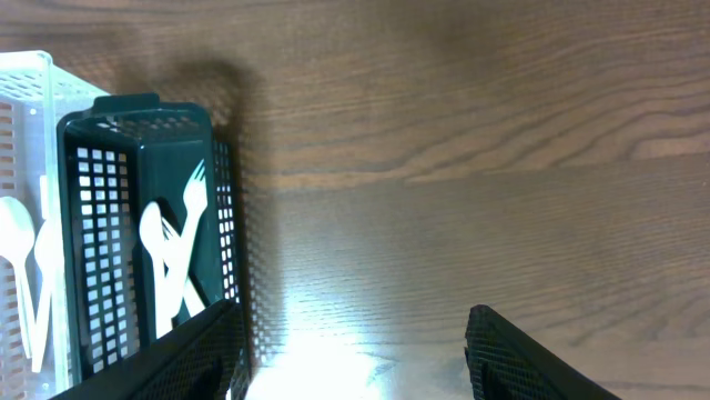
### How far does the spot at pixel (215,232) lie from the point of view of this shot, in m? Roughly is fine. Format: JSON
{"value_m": 0.29}

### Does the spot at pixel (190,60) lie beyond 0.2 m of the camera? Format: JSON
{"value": true}

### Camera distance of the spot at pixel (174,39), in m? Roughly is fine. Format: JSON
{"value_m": 0.37}

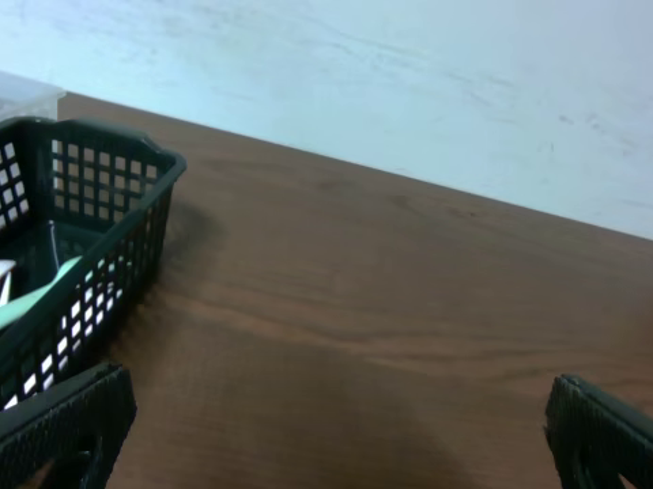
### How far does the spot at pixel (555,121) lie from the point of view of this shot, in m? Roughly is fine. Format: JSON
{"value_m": 0.56}

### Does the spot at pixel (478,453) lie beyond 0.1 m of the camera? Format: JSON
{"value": true}

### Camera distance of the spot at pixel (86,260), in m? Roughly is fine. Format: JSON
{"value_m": 0.23}

